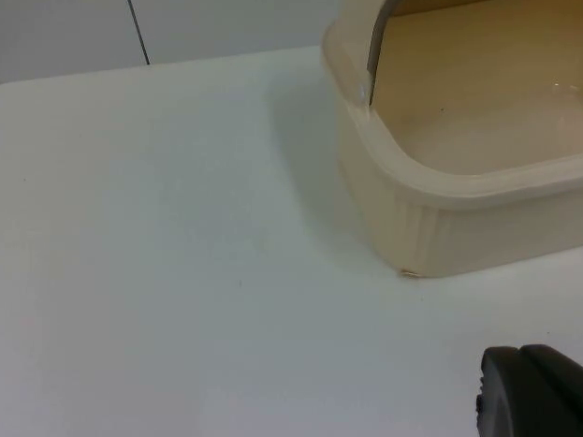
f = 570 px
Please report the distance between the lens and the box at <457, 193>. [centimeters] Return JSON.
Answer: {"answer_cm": 41.3}
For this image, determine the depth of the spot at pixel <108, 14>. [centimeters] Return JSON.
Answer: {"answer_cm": 67.4}
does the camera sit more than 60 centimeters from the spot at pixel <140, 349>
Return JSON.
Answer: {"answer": false}
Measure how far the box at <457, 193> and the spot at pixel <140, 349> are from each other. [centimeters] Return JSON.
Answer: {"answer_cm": 28.3}
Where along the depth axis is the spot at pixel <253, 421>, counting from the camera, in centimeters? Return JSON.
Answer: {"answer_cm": 43.6}
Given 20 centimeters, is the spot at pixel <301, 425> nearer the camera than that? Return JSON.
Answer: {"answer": false}
